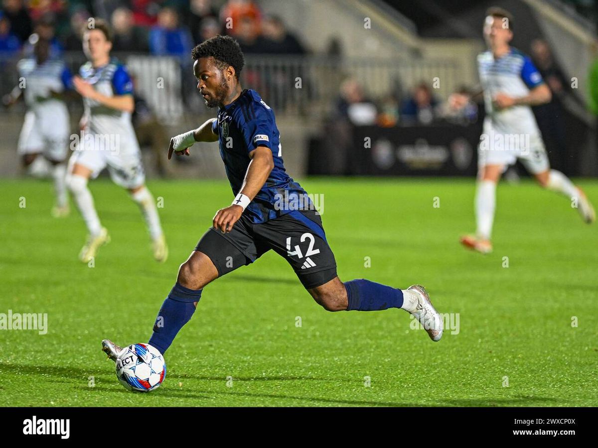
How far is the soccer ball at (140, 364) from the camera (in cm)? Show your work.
Edges: (115, 367), (166, 367)
Real size ≈ 27.4 cm
Apparent size = 166 − 115 = 51 px
Focal length ≈ 1030 px
Depth = focal length × real size / apparent size = 1030 × 27.4 / 51 = 553.4 cm
